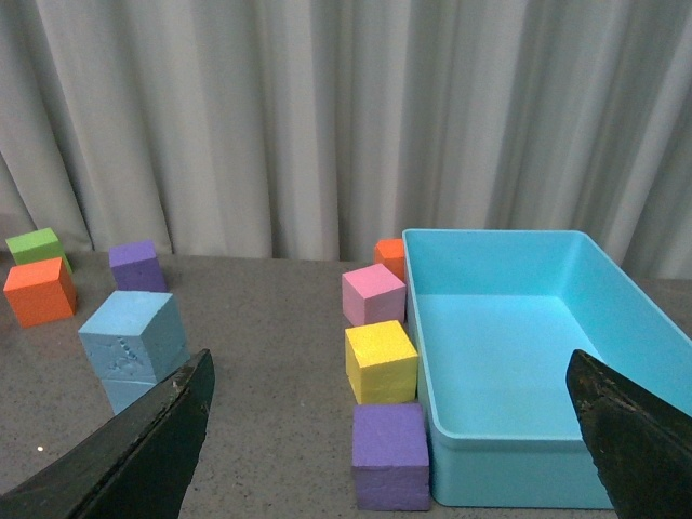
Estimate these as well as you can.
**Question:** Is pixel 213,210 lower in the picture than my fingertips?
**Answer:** No.

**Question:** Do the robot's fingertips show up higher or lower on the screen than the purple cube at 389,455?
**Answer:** In the image, the robot's fingertips appear higher than the purple cube at 389,455.

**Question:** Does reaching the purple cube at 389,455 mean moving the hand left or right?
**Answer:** Right, that's it.

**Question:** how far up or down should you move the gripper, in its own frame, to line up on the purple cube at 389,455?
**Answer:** I'd say 21.7 cm down.

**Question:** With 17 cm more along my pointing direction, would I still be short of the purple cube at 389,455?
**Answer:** no

